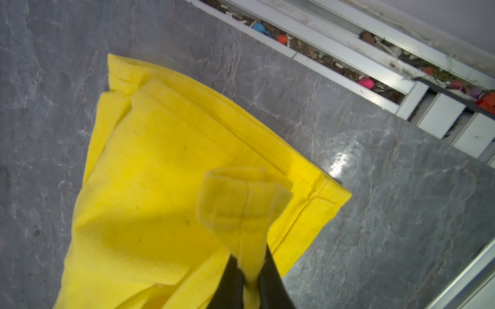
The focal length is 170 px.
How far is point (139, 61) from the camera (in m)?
0.14
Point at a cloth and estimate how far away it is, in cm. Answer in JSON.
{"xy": [172, 133], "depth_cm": 13.7}
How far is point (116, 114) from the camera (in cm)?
14.5
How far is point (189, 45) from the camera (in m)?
0.13
